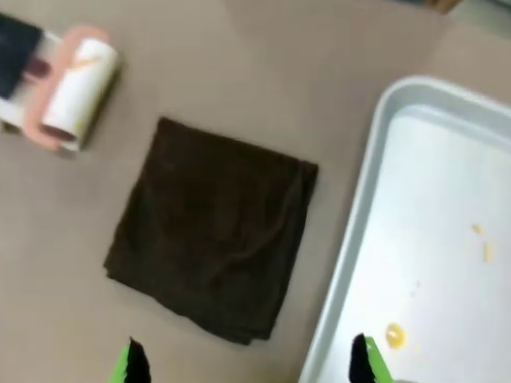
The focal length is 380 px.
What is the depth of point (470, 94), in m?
0.291
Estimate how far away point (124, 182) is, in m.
0.359
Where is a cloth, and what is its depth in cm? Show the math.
Position in the image: (213, 224)
Edges: (182, 315), (240, 141)
Size in the image = √((240 − 182)² + (315 − 141)²) = 183 px
Physical size ≈ 16.5 cm
Distance from the camera = focal length × physical size / size in the image = 380 × 16.5 / 183 = 34.3 cm
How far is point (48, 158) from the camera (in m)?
0.384
